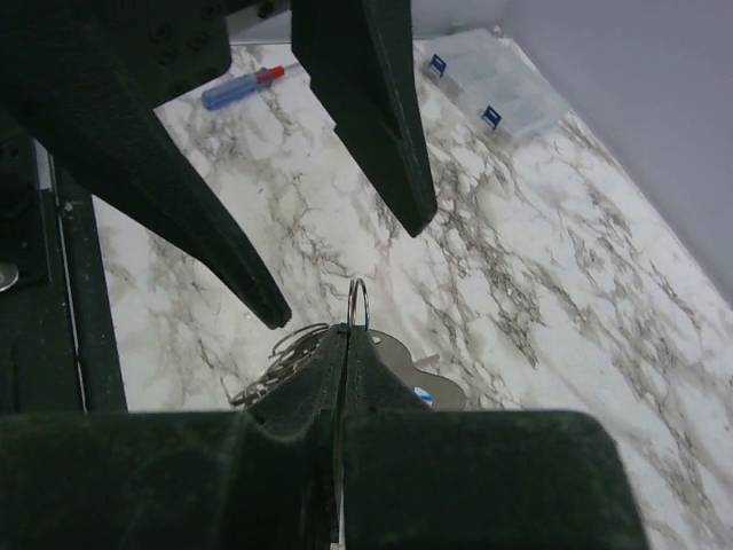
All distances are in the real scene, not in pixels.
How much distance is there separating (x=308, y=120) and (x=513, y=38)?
0.49m

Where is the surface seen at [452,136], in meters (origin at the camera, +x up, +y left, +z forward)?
(0.198, -0.116, 0.628)

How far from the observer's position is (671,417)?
0.48 meters

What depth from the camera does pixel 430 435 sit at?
32 millimetres

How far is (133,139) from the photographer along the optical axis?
8.8 centimetres

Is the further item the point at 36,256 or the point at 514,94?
the point at 514,94

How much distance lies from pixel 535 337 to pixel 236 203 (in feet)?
1.17

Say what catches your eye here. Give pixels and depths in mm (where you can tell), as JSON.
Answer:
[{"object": "silver key", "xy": [440, 389], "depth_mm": 430}, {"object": "keyring", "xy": [359, 301]}]

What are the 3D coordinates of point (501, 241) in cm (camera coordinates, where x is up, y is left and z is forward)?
(4.5, -16.0, 54.8)

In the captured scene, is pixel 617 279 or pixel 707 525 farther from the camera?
pixel 617 279

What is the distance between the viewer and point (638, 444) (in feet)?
1.48

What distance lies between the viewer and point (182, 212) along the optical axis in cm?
9.8

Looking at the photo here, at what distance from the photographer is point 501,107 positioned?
624mm

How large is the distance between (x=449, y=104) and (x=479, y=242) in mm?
249

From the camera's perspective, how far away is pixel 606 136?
0.71m

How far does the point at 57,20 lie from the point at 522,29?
2.935 ft

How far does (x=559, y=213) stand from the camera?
59.9 centimetres

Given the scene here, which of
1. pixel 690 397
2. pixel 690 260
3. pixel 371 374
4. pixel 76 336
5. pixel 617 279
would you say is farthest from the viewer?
pixel 690 260
